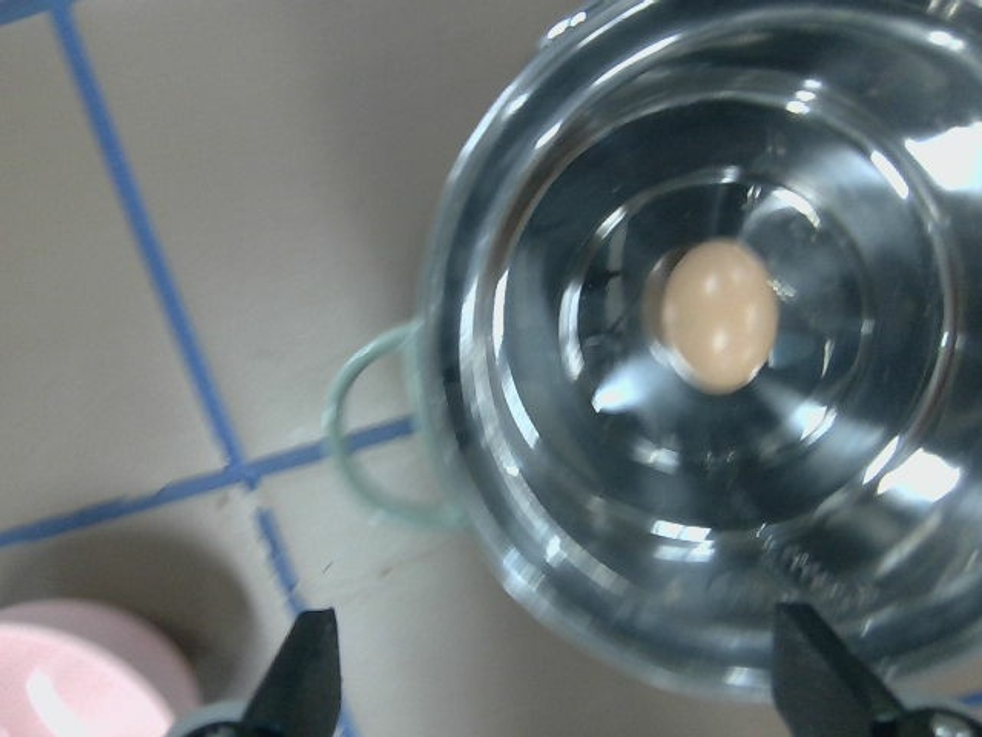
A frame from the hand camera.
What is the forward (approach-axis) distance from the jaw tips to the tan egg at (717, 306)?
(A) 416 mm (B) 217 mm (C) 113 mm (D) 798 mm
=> (C)
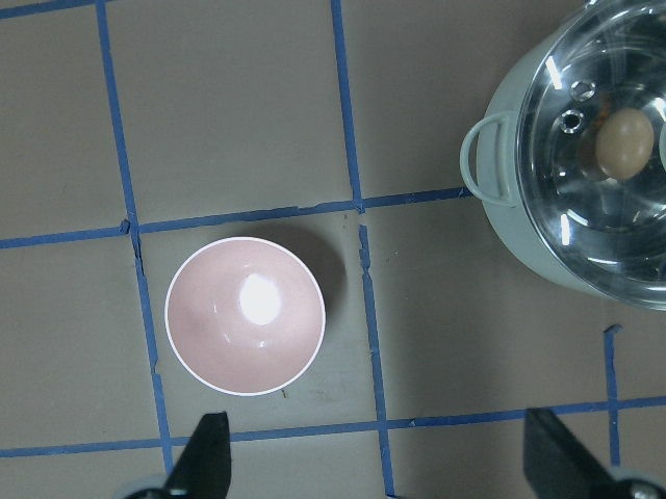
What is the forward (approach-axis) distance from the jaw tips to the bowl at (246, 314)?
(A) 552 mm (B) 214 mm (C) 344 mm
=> (C)
